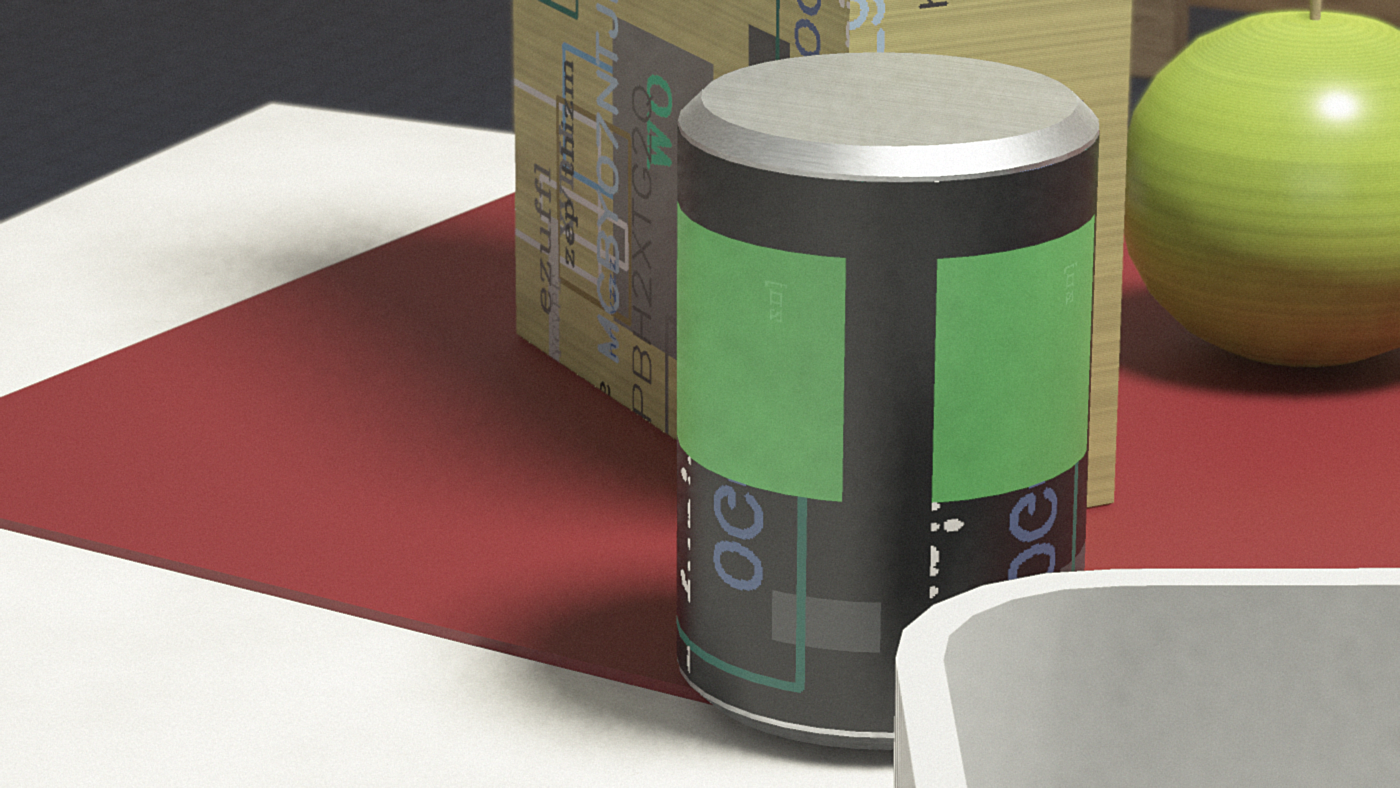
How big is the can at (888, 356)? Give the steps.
Actual size ≈ 12.6 cm
Edges: (888, 53), (888, 749)
Apparent size = 749 - 53 = 696 px
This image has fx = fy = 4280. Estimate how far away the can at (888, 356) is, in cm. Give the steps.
Distance = focal length * actual size / apparent size = 4280 * 12.6 / 696 = 77.5 cm
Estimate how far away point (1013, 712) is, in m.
0.688
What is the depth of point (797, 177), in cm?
72.2
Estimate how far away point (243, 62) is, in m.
4.361
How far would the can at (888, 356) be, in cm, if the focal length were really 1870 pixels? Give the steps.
Distance = focal length * actual size / apparent size = 1870 * 12.6 / 696 = 33.9 cm
